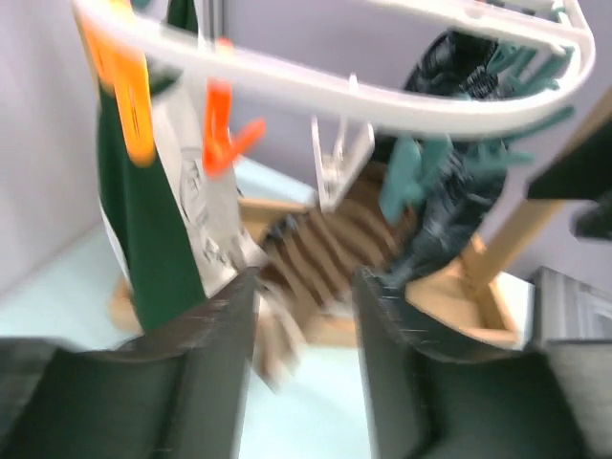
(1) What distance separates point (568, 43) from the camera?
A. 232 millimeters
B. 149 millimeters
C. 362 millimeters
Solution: A.
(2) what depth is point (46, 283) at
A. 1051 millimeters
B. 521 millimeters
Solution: B.
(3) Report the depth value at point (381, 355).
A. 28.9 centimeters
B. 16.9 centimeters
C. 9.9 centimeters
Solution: C.
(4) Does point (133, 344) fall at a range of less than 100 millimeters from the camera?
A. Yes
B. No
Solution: A.
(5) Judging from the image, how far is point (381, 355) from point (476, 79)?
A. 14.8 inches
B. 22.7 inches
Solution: A.
